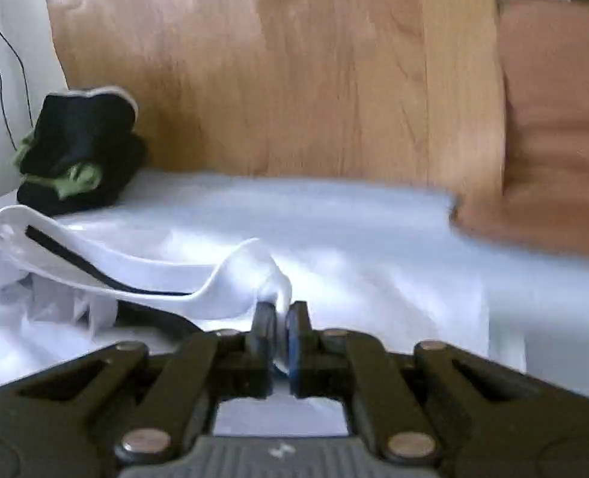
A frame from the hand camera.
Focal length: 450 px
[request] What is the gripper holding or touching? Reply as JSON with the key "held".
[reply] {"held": "white fabric"}
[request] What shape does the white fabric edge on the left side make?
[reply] A long, open loop
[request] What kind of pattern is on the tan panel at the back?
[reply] Wood grain
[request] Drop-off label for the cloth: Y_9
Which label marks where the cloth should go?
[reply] Y_9
[request] If you measured straight from the white-sheeted bed at pixel (588,331) to pixel (195,206) with a ruler, what would you get? Reply in plain English.
[reply] Estimated: 47.8 cm.
[request] Check: the white-sheeted bed at pixel (588,331) nearer than 60 cm to camera? Answer yes or no.
[reply] yes
